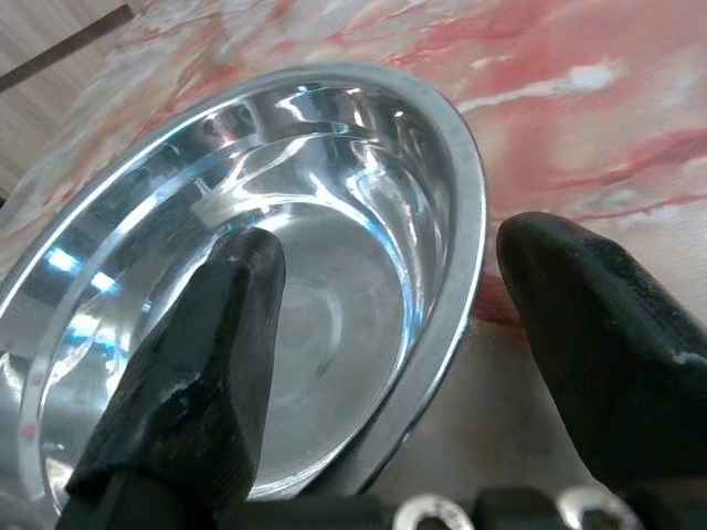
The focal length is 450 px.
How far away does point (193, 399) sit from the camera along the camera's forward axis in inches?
2.19

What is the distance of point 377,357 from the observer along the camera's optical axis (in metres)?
0.123

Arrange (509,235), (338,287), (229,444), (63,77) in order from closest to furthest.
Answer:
1. (229,444)
2. (509,235)
3. (338,287)
4. (63,77)

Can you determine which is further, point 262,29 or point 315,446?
point 262,29

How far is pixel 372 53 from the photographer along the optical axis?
238 millimetres

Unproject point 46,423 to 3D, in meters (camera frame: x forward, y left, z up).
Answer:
(0.133, 0.090, -0.048)

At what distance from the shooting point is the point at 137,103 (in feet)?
1.220

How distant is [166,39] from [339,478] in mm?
511

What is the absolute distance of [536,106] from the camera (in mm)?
152

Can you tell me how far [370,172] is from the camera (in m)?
0.139

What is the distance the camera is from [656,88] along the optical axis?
0.132 metres

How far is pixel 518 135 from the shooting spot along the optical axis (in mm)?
149

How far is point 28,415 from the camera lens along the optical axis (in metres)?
0.131

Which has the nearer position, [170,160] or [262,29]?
[170,160]

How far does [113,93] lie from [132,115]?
0.308 feet

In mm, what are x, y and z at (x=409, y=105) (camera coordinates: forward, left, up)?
(114, -15, 40)

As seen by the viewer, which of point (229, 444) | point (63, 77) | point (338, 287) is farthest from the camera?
point (63, 77)

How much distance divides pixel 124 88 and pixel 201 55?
3.76 inches

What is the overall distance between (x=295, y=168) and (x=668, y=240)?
110mm

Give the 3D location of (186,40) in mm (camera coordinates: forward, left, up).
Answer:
(426, 158, 211)

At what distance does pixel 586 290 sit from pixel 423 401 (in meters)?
0.030

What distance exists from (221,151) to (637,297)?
13.8 cm

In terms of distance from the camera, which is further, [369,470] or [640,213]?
[640,213]
